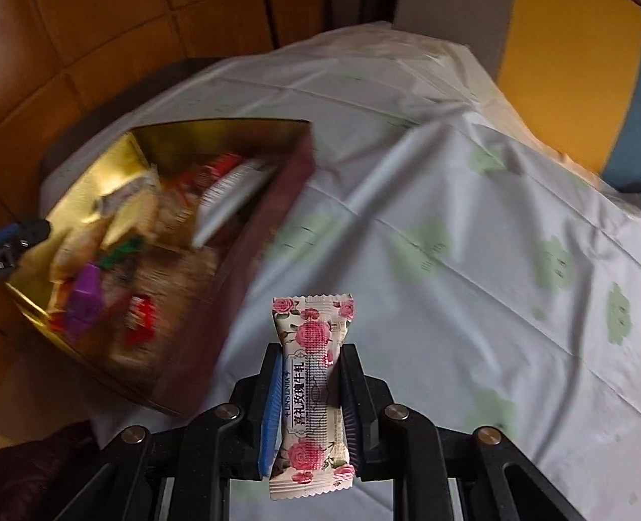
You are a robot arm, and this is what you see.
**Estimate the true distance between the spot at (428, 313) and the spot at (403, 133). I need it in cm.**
21.0

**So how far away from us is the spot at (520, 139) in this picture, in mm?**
546

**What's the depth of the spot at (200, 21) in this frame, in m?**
0.745

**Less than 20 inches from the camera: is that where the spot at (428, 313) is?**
Yes

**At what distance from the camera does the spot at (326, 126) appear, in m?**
0.349

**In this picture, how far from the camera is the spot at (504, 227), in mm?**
240

